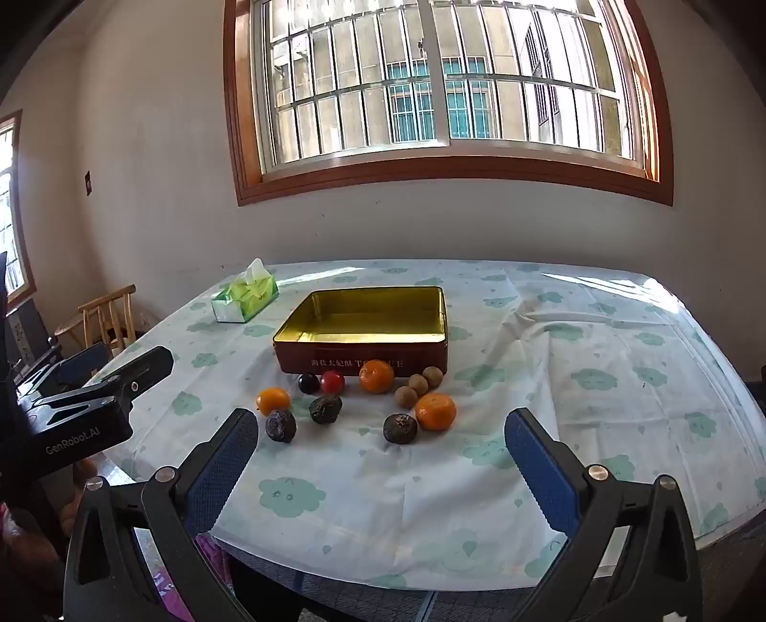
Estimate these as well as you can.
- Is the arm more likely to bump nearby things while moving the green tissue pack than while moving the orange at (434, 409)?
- yes
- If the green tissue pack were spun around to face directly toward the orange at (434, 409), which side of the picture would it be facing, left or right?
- right
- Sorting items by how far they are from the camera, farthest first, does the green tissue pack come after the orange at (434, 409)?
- no
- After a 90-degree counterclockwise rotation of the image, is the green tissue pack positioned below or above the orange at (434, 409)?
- below
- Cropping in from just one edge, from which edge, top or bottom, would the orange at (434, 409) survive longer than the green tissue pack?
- top
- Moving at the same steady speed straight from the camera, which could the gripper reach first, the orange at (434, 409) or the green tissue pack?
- the orange
